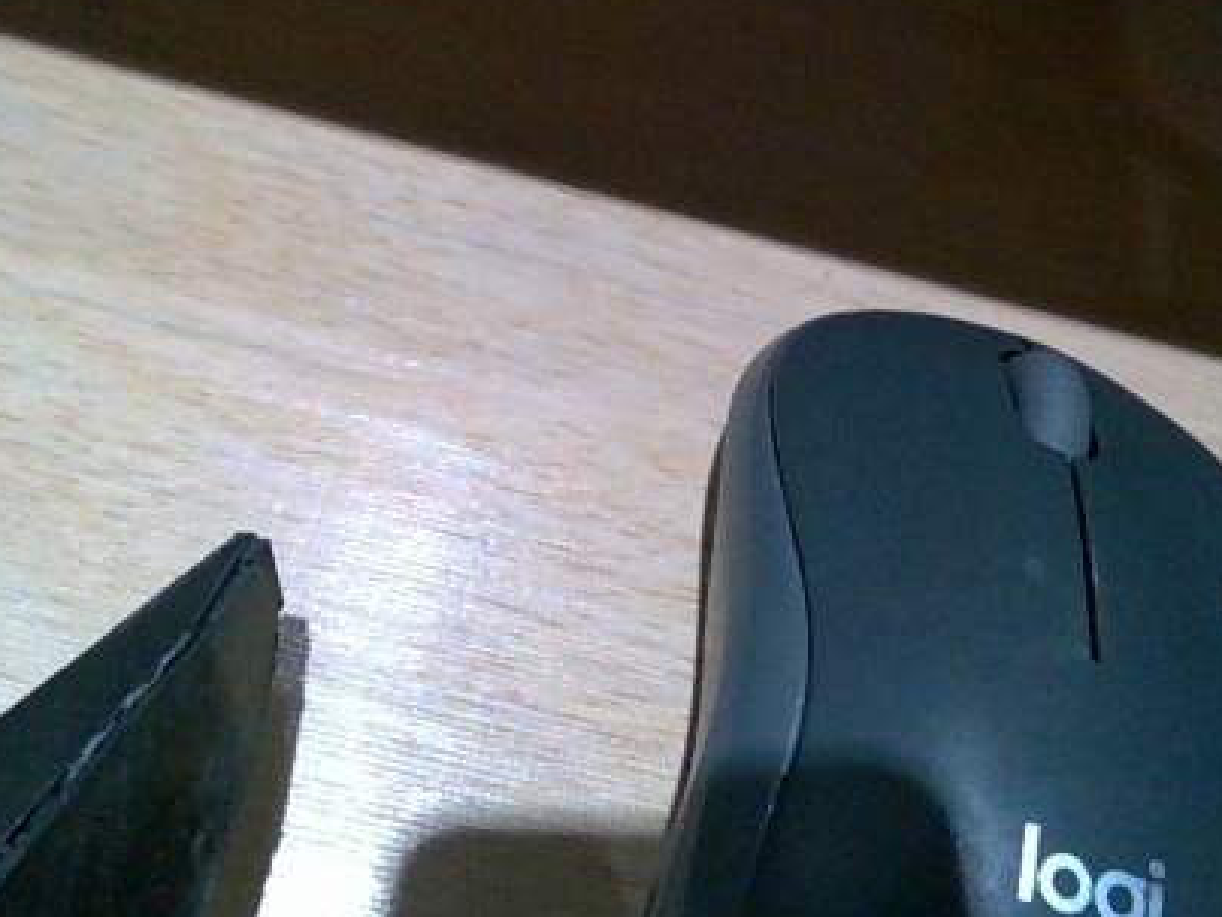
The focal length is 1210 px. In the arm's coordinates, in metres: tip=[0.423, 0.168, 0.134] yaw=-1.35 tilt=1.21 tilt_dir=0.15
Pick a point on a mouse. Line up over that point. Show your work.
Mouse: pixel (993, 694)
Going straight down, the gripper lands at: (747, 593)
Gap right in the image ≈ 0.017 m
Gap up in the image ≈ -0.010 m
Image right, in the arm's axes = (cos(yaw), sin(yaw)) = (cos(-1.35), sin(-1.35)) = (0.219, -0.976)
Image up, in the arm's axes = (-sin(yaw), cos(yaw)) = (0.976, 0.219)
Move = gap right × image right + gap up × image up = 0.017 × (0.219, -0.976) + (-0.010) × (0.976, 0.219) = (-0.006, -0.019) m
Goal = tip + move = (0.423, 0.168) + (-0.006, -0.019) = (0.417, 0.149) m
Length of the move = √((-0.006)² + (-0.019)²) = 0.01992 m
Lined up before moving (within 0.02 m)? 0.01992 < 0.02, so yes
